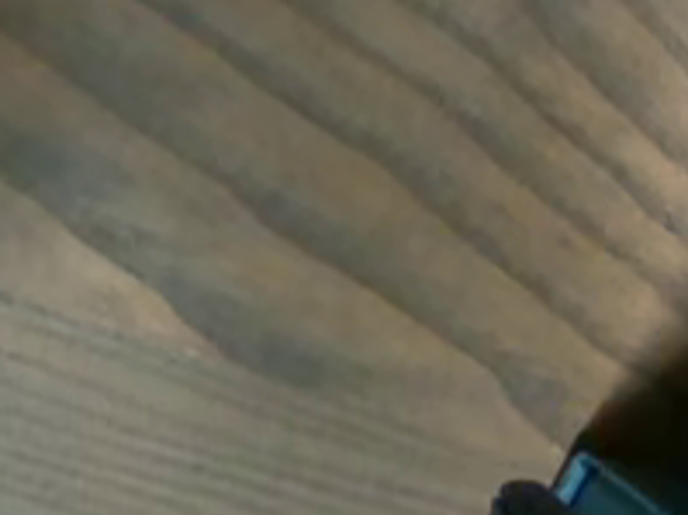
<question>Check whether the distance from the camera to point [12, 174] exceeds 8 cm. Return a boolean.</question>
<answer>true</answer>
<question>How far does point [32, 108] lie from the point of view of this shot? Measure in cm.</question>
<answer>Depth: 14.1 cm.</answer>
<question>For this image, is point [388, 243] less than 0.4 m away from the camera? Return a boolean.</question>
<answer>true</answer>
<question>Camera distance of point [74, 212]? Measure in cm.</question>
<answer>15.0 cm.</answer>
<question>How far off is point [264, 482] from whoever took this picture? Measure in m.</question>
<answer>0.188 m from the camera.</answer>
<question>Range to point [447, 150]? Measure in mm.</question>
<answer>Somewhere near 177 mm.</answer>
